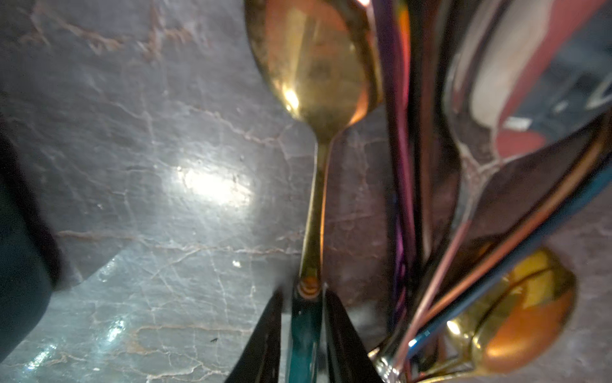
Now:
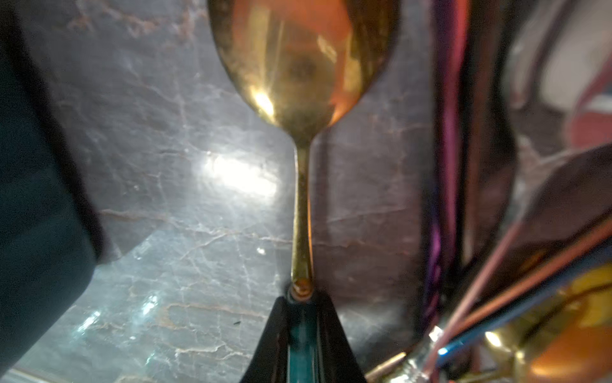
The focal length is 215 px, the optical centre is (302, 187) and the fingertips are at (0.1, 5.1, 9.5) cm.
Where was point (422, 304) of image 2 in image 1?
[392, 300]
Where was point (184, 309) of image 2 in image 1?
[156, 331]
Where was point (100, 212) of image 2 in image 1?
[58, 233]
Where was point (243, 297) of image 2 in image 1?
[220, 313]
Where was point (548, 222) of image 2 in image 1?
[489, 220]
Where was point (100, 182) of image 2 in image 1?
[58, 202]
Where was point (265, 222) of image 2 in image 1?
[241, 235]
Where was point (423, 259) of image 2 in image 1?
[390, 260]
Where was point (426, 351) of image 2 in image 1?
[397, 344]
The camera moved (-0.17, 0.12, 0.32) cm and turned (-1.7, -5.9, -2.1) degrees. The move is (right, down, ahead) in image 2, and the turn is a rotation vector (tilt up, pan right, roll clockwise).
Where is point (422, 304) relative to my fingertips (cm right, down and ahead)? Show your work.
Same point in image 1: (392, 300)
Lens distortion: small
Corrected for the turn = (392, 300) rotated by (1.7, 5.9, 2.1) degrees = (413, 301)
Disparity in x = 413 - 422 = -9 px, too small to triangulate
Depth: about 8.8 cm
Right of the camera: about 4.9 cm
Down from the camera: about 4.4 cm
Offset = (right, down, depth) - fingertips = (4.9, 4.4, 8.8) - (0.1, 5.1, 9.5) = (4.8, -0.7, -0.7) cm
Between the fingers? maybe
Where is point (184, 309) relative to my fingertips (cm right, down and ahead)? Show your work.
Same point in image 1: (156, 331)
Lens distortion: small
Corrected for the turn = (156, 331) rotated by (1.7, 5.9, 2.1) degrees = (184, 309)
Disparity in x = 184 - 184 = 0 px, too small to triangulate
Depth: about 11.6 cm
Right of the camera: about -6.4 cm
Down from the camera: about 6.2 cm
Offset = (right, down, depth) - fingertips = (-6.4, 6.2, 11.6) - (0.1, 5.1, 9.5) = (-6.5, 1.1, 2.1) cm
Between the fingers? no
